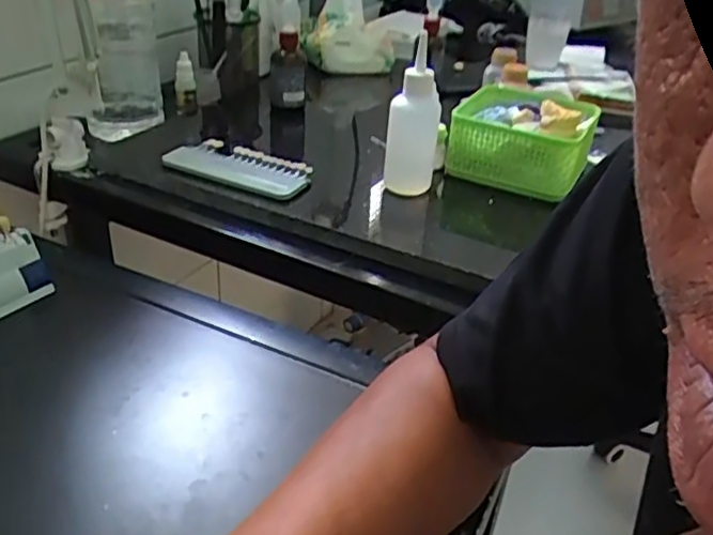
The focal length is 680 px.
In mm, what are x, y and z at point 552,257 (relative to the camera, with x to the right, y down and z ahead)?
(101, -5, 351)

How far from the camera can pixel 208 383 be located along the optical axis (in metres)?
0.521

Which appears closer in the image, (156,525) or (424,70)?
(156,525)

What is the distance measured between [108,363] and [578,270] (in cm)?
38.4

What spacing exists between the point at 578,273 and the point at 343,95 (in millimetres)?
761

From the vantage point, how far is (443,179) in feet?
2.390

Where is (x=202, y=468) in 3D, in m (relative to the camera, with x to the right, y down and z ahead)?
(-0.105, 0.136, 0.461)

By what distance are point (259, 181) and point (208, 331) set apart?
167mm

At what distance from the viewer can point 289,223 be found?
62.6 cm

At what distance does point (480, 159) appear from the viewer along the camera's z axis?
0.700 metres

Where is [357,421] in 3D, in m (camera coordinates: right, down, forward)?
(0.001, 0.086, 0.379)

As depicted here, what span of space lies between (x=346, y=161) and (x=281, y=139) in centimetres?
53.6

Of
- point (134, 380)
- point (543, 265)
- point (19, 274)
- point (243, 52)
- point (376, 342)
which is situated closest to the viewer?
point (543, 265)

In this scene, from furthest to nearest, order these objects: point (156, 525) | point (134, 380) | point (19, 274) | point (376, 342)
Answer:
1. point (376, 342)
2. point (19, 274)
3. point (134, 380)
4. point (156, 525)

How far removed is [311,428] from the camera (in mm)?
498

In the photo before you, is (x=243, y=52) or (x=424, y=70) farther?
(x=243, y=52)

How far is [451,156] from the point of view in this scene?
714 millimetres

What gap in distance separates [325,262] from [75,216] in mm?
311

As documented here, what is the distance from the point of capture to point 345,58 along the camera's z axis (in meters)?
1.022

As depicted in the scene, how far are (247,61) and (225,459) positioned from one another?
2.174 ft

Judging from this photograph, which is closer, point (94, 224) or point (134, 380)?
point (134, 380)

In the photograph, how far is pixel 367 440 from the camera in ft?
1.157

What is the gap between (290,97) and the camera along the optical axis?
0.852 metres
